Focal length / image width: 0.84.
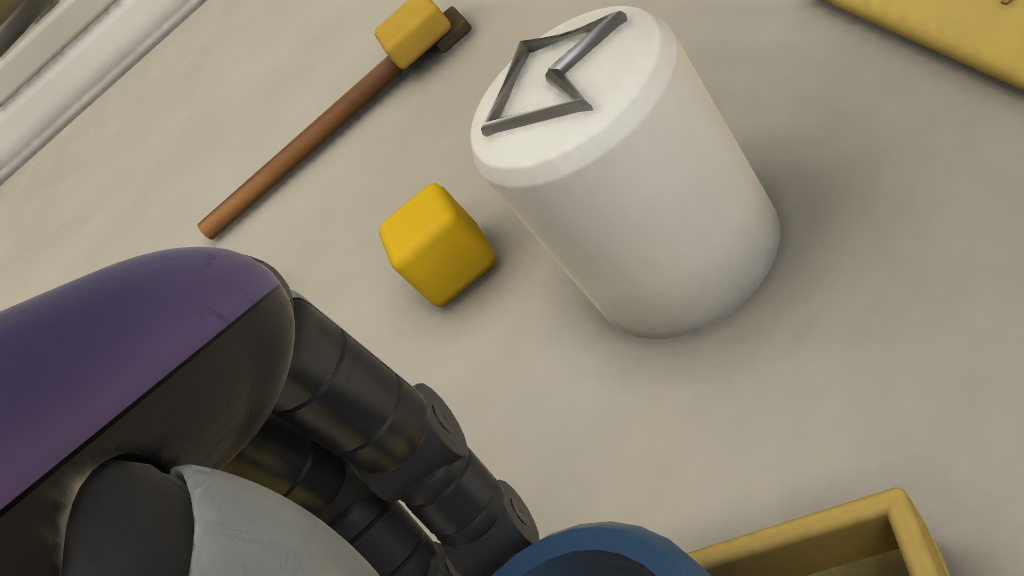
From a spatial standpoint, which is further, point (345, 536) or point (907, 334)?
point (907, 334)

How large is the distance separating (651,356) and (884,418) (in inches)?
4.61

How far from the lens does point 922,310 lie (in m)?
0.36

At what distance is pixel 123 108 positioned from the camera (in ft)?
4.27

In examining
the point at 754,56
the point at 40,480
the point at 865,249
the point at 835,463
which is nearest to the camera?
the point at 40,480

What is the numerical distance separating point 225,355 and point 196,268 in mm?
26

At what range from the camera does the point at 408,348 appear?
1.773 ft

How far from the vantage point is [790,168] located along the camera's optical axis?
446 mm

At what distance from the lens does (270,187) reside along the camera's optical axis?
800 millimetres

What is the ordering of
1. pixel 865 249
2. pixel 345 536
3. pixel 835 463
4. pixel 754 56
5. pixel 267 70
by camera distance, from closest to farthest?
pixel 345 536, pixel 835 463, pixel 865 249, pixel 754 56, pixel 267 70

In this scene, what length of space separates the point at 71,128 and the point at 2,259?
1.056 feet

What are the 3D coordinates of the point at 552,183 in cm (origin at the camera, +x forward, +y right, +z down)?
(35.2, 1.7, -4.3)

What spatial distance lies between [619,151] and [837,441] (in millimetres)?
145

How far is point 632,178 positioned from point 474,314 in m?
0.20

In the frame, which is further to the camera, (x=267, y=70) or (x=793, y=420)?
(x=267, y=70)

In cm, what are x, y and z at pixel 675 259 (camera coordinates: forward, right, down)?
(38.4, 7.3, -1.3)

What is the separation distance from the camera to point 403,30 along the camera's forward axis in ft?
2.44

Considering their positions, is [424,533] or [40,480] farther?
[424,533]

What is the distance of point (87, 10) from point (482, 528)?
1.42 m

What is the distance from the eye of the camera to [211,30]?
1.28 m

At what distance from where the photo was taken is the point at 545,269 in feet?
1.67

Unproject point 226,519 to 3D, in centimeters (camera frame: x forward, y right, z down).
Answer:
(12.4, -4.1, 3.3)

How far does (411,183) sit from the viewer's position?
663mm
